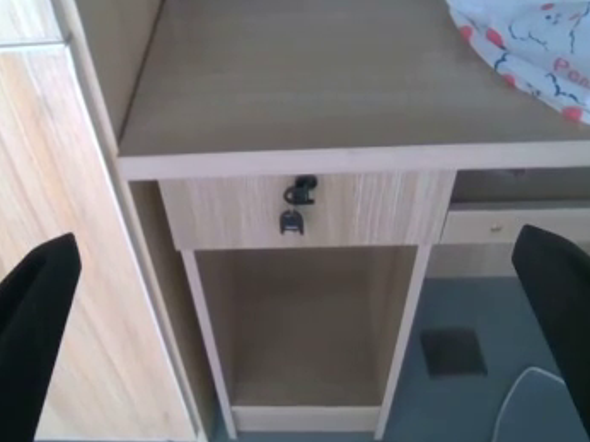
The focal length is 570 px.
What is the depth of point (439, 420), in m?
1.05
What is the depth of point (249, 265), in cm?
112.2
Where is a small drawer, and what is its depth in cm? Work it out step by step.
Location: (372, 209)
Edges: (168, 214), (446, 207)
Size in the image = sqrt((446 - 168)**2 + (214 - 207)**2) = 278 px
True size ~ 27.7 cm
Depth = focal length * true size / size in the image = 570 * 27.7 / 278 = 56.8 cm
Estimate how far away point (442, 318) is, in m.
1.18
